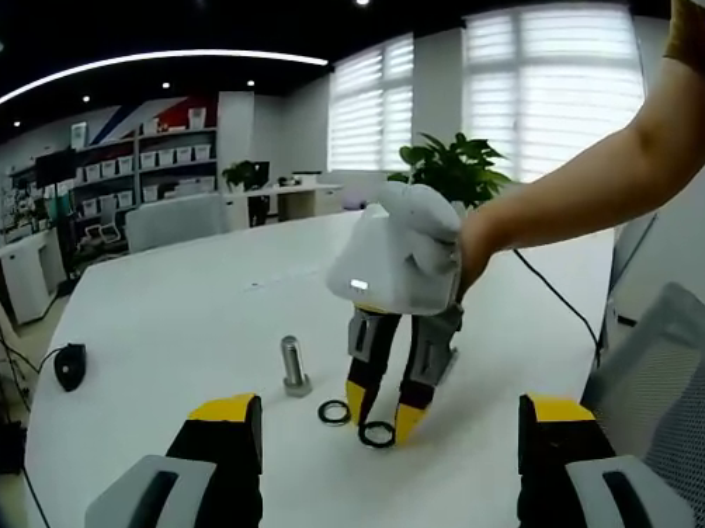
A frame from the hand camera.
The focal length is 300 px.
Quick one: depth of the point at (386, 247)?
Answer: 160 mm
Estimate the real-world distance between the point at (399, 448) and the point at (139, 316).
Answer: 500 mm
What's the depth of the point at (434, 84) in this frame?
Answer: 2434 mm
